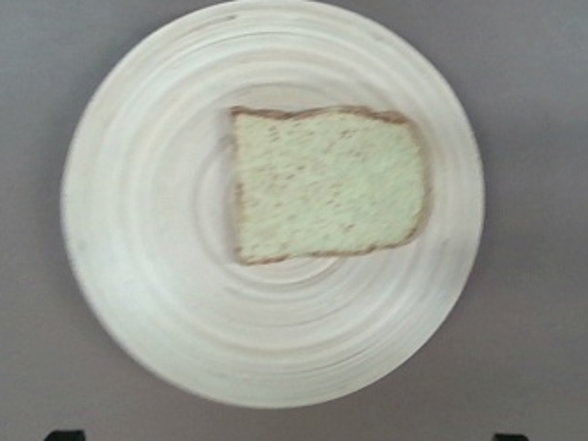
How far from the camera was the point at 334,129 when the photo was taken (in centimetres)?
49.5

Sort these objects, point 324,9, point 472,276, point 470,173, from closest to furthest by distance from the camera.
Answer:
point 324,9 < point 470,173 < point 472,276

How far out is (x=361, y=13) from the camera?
0.516m

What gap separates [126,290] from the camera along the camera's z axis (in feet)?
1.698

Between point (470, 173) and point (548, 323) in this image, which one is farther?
point (548, 323)

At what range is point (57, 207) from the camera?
0.526 meters

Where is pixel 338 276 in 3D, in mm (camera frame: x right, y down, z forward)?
(35, 43, 536)

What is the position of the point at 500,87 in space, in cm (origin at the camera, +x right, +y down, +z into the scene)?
(16.4, -10.6, 53.2)

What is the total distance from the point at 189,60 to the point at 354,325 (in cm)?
23.5

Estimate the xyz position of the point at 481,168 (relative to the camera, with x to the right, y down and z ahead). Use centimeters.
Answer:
(15.1, -4.2, 54.4)

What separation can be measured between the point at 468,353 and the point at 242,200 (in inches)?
9.23

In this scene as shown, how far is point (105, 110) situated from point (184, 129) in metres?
0.057

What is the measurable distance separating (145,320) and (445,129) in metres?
0.266

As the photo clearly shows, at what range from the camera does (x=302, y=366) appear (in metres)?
0.537

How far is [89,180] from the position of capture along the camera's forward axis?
491 mm

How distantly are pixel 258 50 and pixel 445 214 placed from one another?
0.184 meters

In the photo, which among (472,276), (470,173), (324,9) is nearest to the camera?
(324,9)

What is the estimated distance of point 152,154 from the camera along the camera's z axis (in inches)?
19.80

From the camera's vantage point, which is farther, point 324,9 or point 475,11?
point 475,11

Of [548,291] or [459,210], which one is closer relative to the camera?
[459,210]

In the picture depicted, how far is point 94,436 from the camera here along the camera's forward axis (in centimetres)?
56.1

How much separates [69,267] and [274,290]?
158 millimetres

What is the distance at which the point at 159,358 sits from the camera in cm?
52.7
